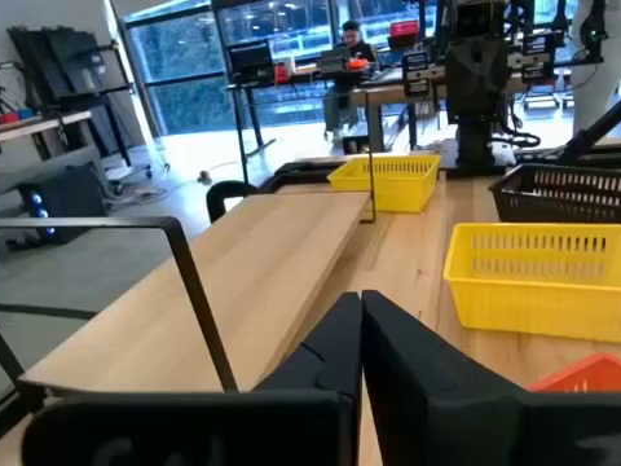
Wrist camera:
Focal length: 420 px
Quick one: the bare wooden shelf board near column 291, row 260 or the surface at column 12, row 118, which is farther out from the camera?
the surface at column 12, row 118
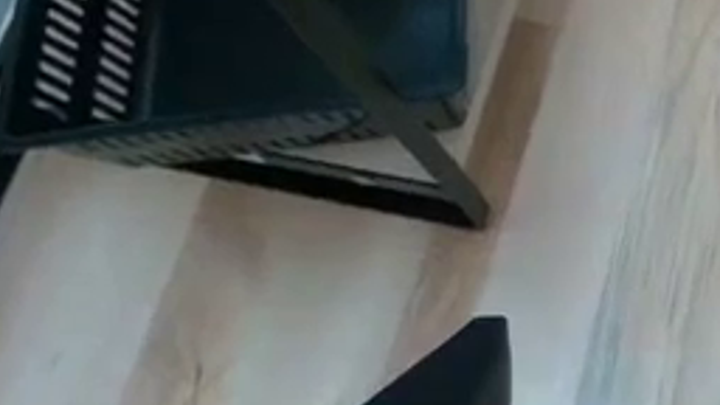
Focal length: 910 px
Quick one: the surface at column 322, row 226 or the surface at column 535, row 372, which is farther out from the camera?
the surface at column 322, row 226
